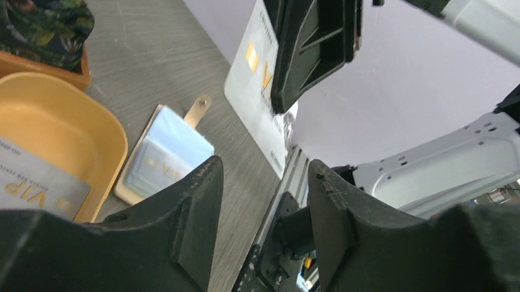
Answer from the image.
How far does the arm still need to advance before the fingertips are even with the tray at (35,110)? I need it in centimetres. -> around 9.4 cm
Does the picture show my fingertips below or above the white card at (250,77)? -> below
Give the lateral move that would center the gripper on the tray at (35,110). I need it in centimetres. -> left 20.0 cm
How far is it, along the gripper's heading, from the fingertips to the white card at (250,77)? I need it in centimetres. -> around 1.5 cm
